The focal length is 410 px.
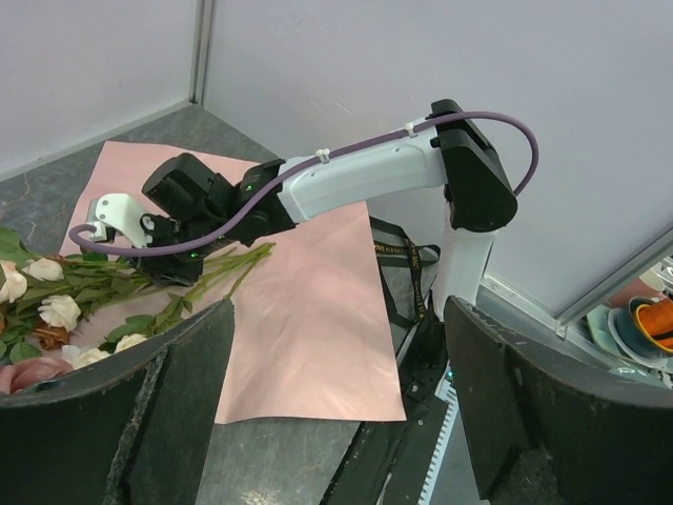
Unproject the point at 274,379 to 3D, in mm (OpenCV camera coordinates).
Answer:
(-99, 183, 601)

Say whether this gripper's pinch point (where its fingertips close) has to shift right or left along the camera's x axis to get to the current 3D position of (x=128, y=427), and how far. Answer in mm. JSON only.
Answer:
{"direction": "left", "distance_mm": 38}

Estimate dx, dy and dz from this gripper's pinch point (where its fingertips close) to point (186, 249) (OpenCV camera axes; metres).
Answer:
(-0.171, -0.023, 0.306)

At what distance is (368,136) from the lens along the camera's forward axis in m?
0.892

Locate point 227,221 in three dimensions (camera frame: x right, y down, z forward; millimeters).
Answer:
(-128, -36, 458)

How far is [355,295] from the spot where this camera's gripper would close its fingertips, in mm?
608

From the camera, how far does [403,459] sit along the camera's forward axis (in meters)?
0.599

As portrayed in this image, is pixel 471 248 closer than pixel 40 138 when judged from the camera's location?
Yes

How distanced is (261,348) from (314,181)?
1.017ft

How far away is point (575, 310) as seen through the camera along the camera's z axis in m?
0.887

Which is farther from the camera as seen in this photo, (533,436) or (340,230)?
(340,230)

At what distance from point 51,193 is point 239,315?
388 millimetres

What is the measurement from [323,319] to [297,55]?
21.87 inches

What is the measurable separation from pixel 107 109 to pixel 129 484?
919mm

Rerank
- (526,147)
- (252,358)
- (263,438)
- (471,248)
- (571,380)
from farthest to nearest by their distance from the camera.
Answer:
(526,147)
(252,358)
(263,438)
(471,248)
(571,380)

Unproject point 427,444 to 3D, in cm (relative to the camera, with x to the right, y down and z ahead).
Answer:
(13.0, 29.1, 62.6)

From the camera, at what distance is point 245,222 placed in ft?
1.510

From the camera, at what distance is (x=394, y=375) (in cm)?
67.7

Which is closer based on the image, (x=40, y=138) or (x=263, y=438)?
(x=263, y=438)

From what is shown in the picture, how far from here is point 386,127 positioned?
2.832 ft

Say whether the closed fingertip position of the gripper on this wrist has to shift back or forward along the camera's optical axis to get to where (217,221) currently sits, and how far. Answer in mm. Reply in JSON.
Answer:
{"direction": "forward", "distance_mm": 313}

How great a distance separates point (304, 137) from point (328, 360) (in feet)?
1.793

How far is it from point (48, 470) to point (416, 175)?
39.8 centimetres

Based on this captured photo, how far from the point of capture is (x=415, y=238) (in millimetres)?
983

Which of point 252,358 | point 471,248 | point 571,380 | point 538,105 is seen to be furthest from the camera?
point 538,105

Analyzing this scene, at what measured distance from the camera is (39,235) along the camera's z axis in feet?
2.083

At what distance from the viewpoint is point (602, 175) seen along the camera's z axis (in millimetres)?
730
